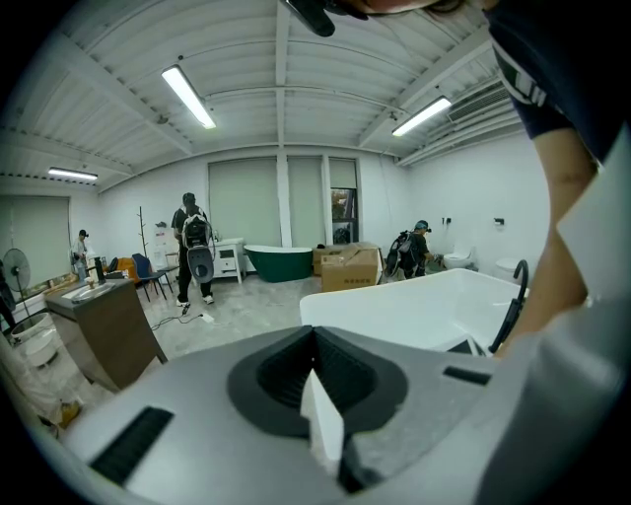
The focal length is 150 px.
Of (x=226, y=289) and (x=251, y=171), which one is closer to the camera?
(x=226, y=289)

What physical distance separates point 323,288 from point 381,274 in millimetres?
806

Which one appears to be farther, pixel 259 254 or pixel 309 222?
pixel 309 222

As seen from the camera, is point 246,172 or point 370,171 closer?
point 246,172

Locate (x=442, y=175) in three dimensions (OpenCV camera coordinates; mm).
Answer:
(2867, -1721, 2466)

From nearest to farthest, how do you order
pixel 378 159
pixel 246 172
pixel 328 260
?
pixel 328 260 < pixel 246 172 < pixel 378 159

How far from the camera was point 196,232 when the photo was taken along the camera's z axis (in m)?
1.60

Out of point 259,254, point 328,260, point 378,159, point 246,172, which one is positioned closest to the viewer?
point 328,260

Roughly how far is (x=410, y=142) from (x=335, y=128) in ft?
6.02

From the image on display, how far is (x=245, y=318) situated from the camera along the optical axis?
155.0 cm

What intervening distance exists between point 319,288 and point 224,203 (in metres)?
2.67

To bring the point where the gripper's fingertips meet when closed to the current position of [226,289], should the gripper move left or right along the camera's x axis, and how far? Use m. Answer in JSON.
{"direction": "left", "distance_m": 1.514}

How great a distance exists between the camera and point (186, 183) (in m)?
2.52

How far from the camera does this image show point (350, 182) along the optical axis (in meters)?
3.34

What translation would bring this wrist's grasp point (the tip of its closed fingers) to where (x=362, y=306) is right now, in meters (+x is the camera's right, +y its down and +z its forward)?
(0.262, 0.246, 0.661)

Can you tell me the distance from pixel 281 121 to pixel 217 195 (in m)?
2.01

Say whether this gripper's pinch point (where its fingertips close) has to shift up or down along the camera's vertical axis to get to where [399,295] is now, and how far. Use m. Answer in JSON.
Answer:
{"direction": "down", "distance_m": 0.219}

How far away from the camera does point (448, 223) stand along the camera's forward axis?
2553 millimetres

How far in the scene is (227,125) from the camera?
6.349ft

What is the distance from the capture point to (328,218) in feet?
10.69

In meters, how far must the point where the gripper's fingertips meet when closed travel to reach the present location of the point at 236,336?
1.56

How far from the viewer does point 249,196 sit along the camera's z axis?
116.46 inches

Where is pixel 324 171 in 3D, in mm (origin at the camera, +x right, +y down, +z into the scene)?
(256, -1807, 3057)

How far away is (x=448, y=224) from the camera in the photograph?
2555 millimetres

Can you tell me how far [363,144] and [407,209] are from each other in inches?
81.91

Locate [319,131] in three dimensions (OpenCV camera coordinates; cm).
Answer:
(13.5, -247.1, 254.7)

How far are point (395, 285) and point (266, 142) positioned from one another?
10.746ft
